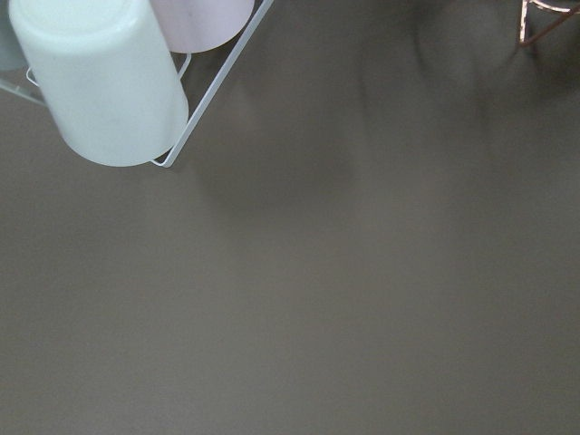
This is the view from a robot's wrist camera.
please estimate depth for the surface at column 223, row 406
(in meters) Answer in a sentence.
The surface at column 223, row 406 sits 0.355 m from the camera.
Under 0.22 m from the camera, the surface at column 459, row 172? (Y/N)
N
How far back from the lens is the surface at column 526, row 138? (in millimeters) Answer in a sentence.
The range from the camera to the surface at column 526, row 138 is 348 mm.
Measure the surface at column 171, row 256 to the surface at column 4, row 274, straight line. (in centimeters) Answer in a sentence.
A straight line from the surface at column 171, row 256 to the surface at column 4, row 274 would be 14.9 cm long.
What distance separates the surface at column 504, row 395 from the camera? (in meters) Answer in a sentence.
Looking through the camera, the surface at column 504, row 395 is about 0.344 m away.
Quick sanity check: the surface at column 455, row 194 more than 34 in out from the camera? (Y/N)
N
